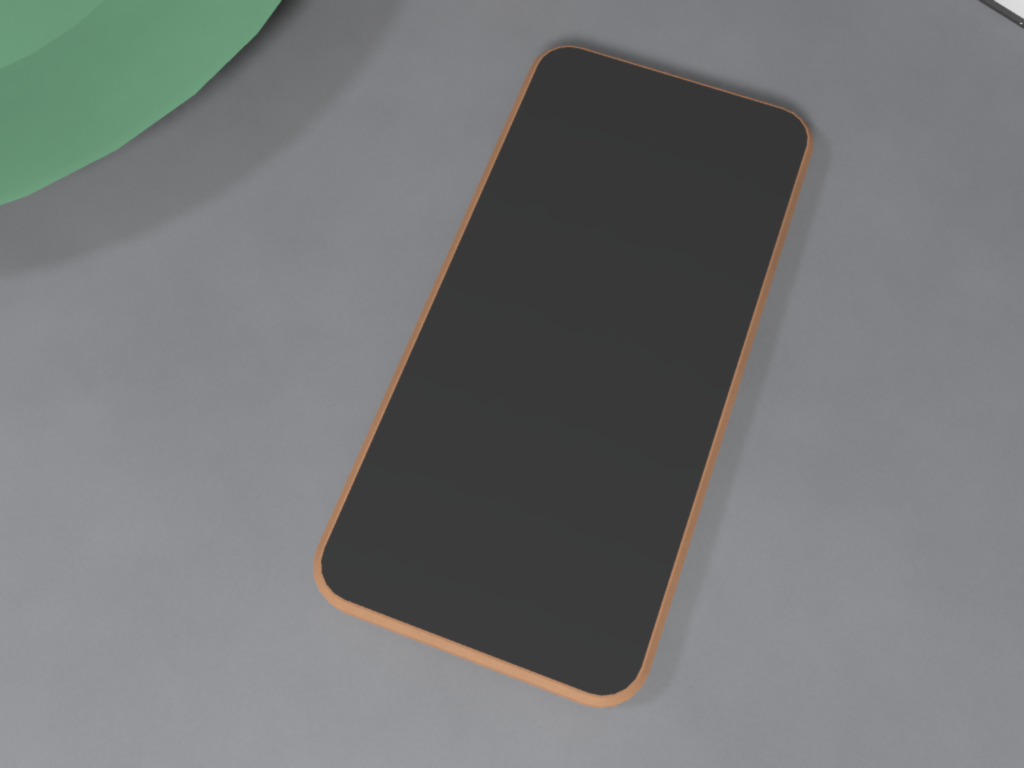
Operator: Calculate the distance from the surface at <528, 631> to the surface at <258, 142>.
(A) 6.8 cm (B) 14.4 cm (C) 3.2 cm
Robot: (B) 14.4 cm
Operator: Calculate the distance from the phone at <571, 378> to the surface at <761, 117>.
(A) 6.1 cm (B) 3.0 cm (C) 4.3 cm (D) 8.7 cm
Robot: (D) 8.7 cm
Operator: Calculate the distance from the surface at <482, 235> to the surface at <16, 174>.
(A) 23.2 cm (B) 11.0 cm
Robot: (B) 11.0 cm
